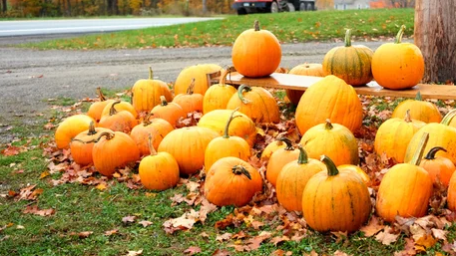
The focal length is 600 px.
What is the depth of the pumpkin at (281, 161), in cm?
464.1
